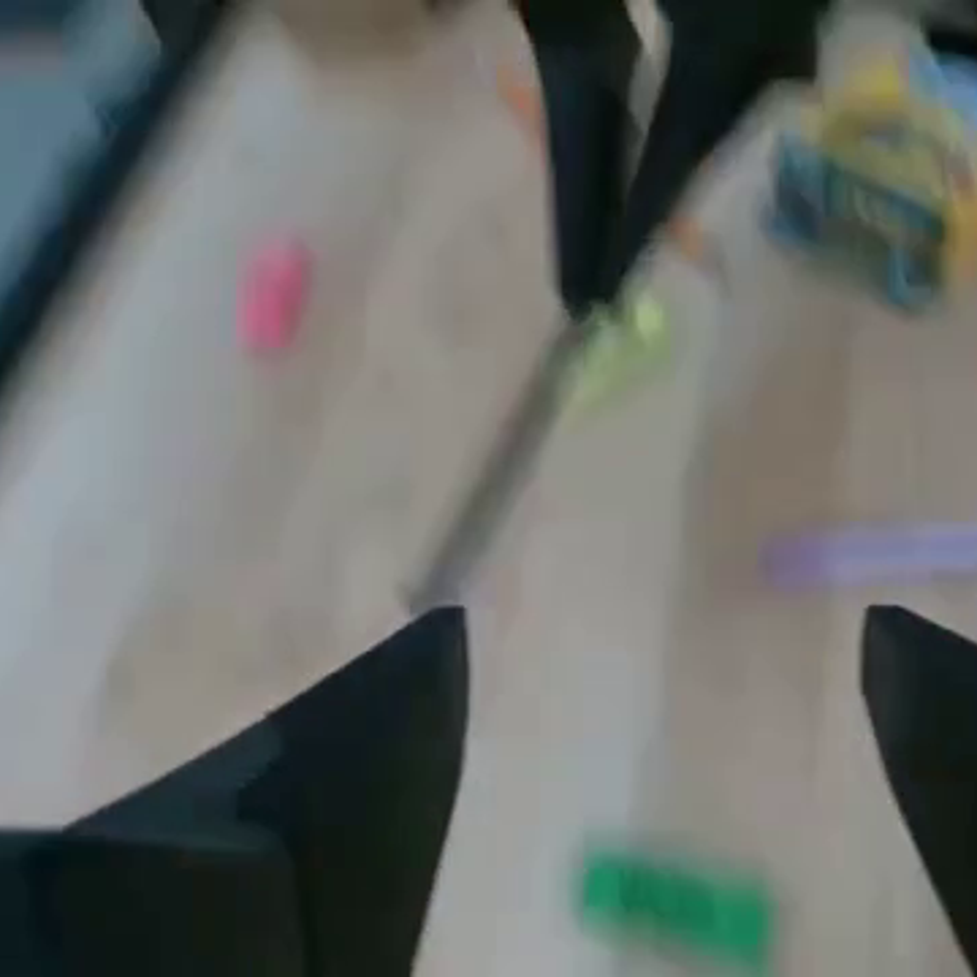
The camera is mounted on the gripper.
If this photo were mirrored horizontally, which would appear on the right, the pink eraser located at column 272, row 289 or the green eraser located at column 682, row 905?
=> the pink eraser
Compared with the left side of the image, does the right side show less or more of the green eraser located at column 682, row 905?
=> more
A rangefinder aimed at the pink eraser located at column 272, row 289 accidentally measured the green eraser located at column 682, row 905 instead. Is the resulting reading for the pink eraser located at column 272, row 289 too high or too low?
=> too low
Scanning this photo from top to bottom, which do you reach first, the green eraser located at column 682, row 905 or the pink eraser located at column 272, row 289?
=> the pink eraser
